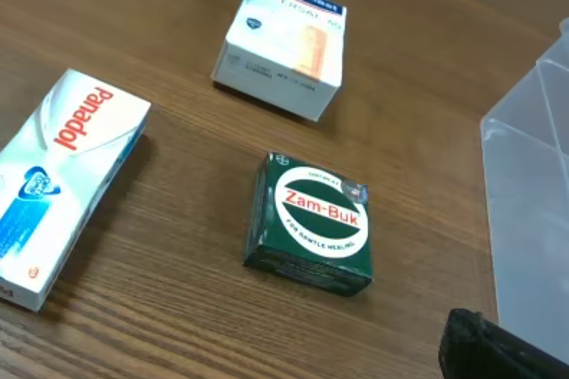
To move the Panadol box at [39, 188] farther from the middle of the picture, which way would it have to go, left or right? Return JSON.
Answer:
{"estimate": "left"}
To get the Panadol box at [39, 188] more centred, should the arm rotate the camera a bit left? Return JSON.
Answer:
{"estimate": "yes"}
